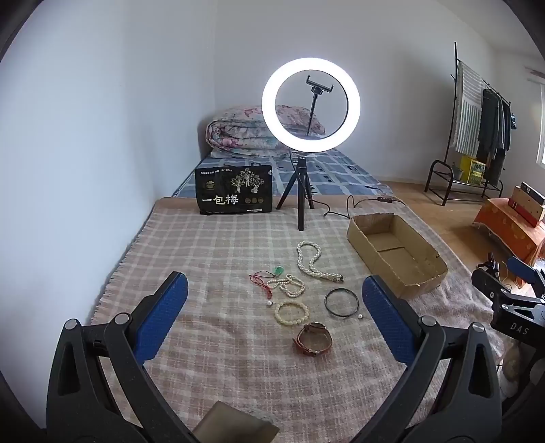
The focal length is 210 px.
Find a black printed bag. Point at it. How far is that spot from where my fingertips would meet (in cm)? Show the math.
Where the fingertips would meet: pixel (272, 270), depth ≈ 13.1 cm
Black printed bag: pixel (235, 194), depth ≈ 61.9 cm
Ahead = object depth - fingertip depth = 61.9 - 13.1 = 48.8 cm
Right of the fingertips ≈ -11.3 cm
Down from the fingertips ≈ -9.8 cm
Total distance = √(ahead² + right² + down²) = √(48.8² + (-11.3)² + (-9.8)²) = 51.0 cm
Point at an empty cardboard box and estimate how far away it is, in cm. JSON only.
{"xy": [395, 252], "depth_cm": 48.2}
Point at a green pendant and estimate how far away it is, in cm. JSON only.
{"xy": [279, 270], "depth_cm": 44.1}
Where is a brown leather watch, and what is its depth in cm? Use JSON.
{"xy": [313, 340], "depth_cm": 29.8}
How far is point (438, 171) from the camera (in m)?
1.63
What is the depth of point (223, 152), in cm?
121.7
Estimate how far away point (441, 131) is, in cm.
162.9
